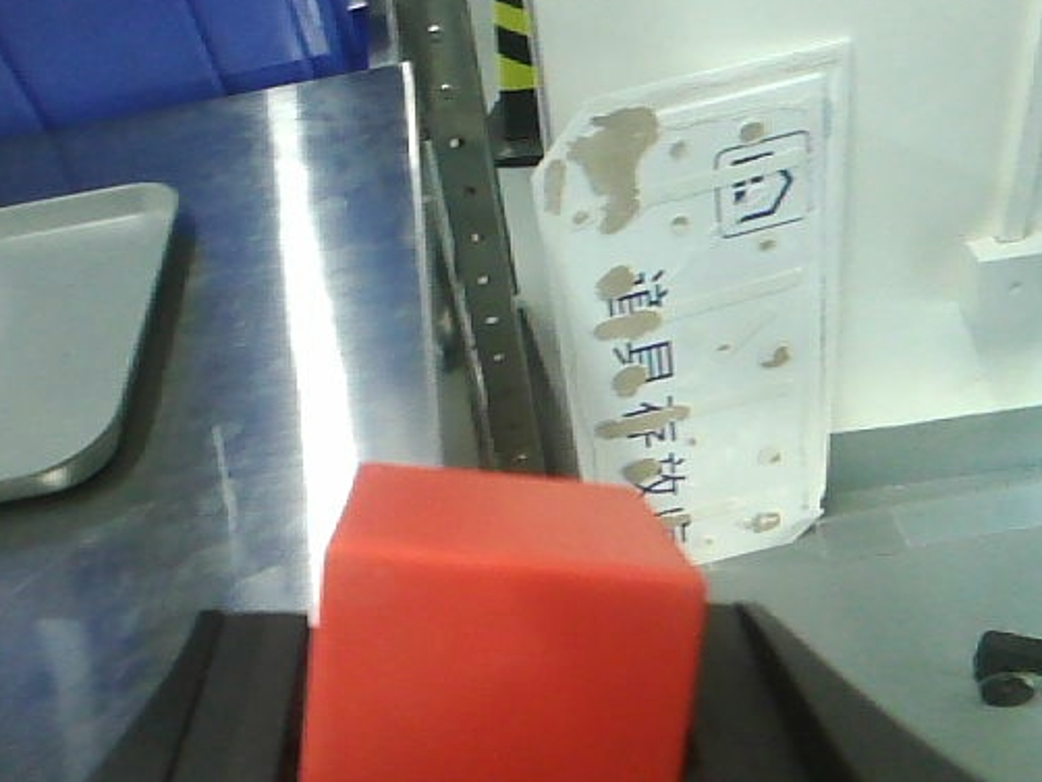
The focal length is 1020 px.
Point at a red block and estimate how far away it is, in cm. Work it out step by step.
Pixel: (507, 635)
Edges: (309, 679), (688, 713)
Apparent span = √((688 - 309)² + (713 - 679)²) = 381 px
Physical span ≈ 3.5 cm
Distance from the camera = focal length × physical span / apparent span = 1020 × 3.5 / 381 = 9.4 cm
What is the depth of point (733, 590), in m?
1.350
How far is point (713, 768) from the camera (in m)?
0.105
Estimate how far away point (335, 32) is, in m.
0.738
